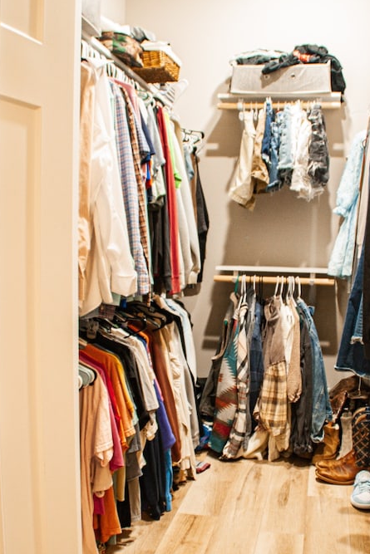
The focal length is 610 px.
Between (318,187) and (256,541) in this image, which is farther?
(318,187)

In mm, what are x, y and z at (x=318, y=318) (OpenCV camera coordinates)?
(824, 256, 3696)

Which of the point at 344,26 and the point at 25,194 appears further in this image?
the point at 344,26

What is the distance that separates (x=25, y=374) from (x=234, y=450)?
2165 mm

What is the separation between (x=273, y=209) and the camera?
3.75m

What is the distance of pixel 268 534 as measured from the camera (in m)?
2.42

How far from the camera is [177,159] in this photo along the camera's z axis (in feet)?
9.52

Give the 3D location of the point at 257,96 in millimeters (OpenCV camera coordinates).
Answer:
(417, -1035, 3521)

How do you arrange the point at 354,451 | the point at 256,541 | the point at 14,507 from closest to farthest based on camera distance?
the point at 14,507 → the point at 256,541 → the point at 354,451

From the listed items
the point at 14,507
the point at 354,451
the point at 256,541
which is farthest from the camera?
the point at 354,451

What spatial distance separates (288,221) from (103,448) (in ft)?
7.07

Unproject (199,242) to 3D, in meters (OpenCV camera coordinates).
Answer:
(0.09, -0.21, 3.66)

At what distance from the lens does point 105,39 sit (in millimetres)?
2532

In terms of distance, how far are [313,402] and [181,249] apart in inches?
44.8

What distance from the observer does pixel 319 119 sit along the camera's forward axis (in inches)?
133

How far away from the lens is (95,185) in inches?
79.0

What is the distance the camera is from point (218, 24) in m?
3.75

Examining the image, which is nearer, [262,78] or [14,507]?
[14,507]

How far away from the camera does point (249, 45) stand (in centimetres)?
373

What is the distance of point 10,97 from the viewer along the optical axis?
4.11 ft

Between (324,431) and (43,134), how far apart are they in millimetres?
2499

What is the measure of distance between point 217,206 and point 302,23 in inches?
46.7

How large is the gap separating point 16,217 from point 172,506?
6.05 feet
